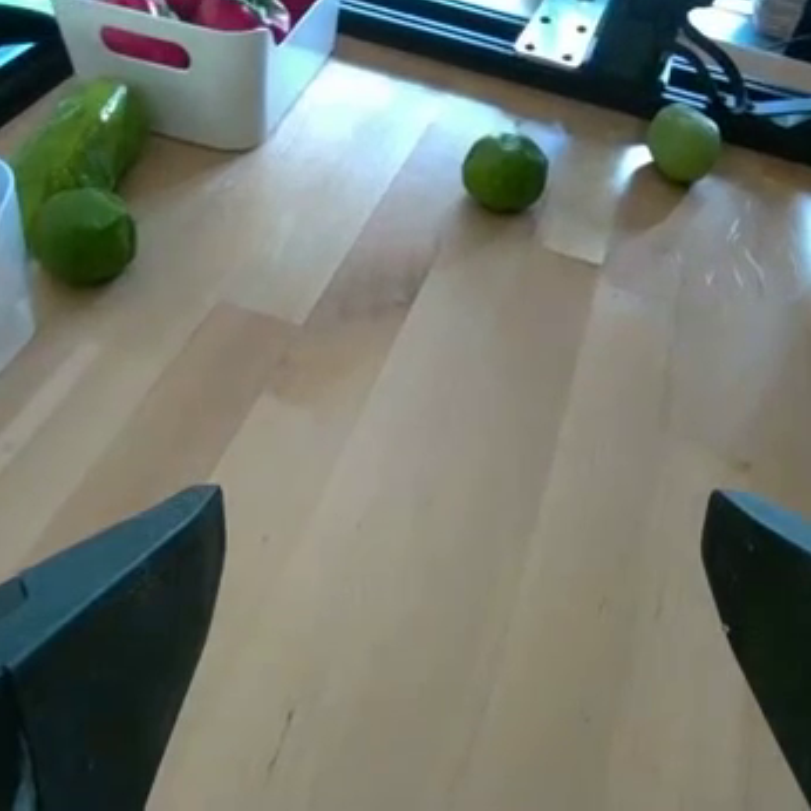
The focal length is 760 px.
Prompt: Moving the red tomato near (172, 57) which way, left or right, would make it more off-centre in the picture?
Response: left

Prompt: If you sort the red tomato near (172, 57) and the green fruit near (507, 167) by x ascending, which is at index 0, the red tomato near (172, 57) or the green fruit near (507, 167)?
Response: the red tomato

